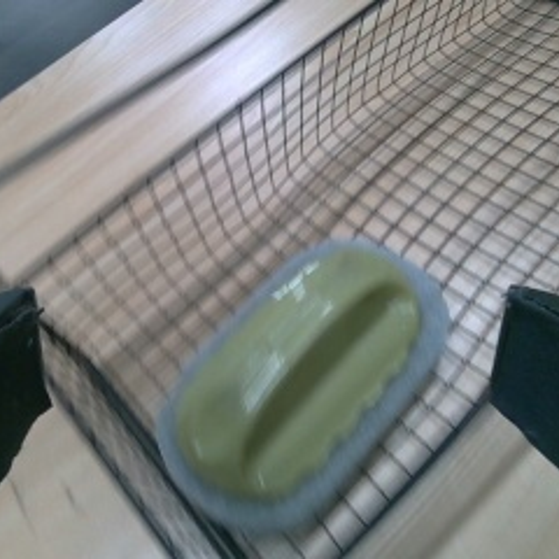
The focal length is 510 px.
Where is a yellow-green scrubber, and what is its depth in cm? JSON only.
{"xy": [308, 371], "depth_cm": 18.7}
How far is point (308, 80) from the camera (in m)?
0.33
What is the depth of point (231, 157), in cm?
31.0
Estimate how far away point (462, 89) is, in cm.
29.5
